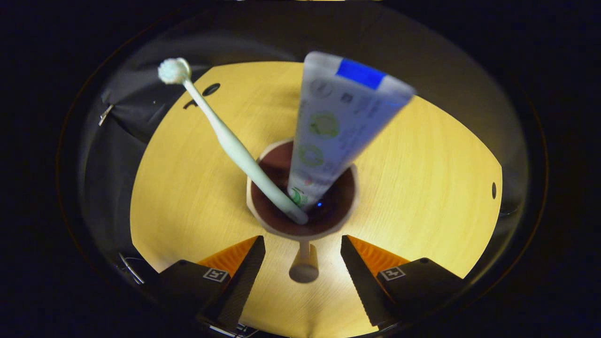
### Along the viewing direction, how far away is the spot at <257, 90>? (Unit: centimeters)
25.5 centimeters

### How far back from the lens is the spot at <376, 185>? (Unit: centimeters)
19.4 centimeters

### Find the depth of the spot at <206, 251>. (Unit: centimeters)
18.5 centimeters

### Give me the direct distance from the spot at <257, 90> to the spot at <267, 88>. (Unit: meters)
0.022 meters

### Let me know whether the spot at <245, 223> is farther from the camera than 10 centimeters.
yes

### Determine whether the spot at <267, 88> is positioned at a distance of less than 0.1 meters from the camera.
no

